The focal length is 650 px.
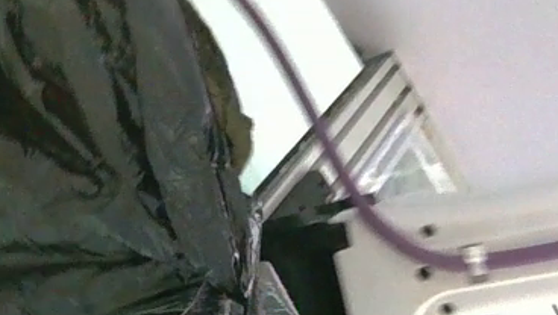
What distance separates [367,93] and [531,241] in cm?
46.5

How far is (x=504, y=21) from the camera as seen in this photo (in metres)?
0.685

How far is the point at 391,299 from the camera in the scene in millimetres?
281

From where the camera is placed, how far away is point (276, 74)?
63.4 cm

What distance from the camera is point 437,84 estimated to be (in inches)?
30.29

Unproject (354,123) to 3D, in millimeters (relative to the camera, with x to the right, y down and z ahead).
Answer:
(78, -35, 692)

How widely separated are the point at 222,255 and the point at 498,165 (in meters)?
0.724

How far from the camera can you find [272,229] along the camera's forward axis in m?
0.306

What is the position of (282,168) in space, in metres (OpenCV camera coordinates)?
(0.003, 0.011, 0.612)

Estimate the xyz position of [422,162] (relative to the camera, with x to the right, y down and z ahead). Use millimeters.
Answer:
(166, 7, 766)

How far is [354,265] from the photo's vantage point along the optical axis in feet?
0.939

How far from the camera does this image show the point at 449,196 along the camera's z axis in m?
0.288

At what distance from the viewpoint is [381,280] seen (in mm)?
283

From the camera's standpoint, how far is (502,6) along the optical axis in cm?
67.6
